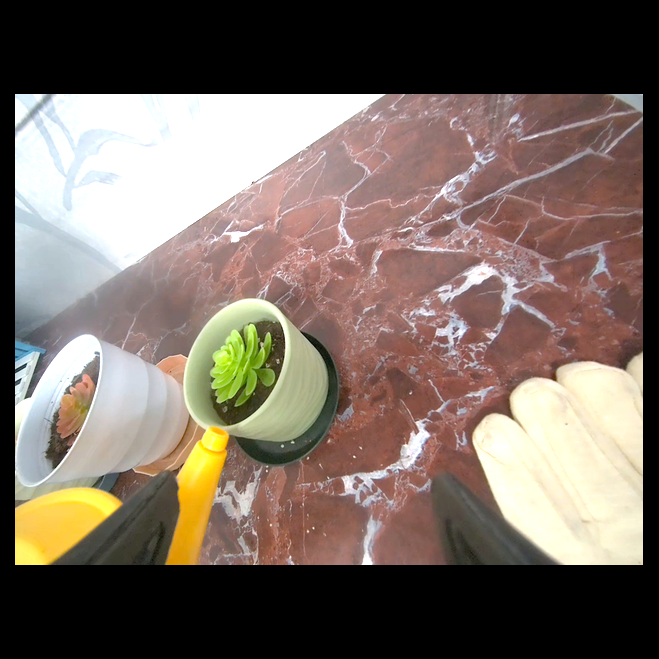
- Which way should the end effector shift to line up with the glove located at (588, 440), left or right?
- right
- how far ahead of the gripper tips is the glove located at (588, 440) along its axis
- approximately 5.9 centimeters
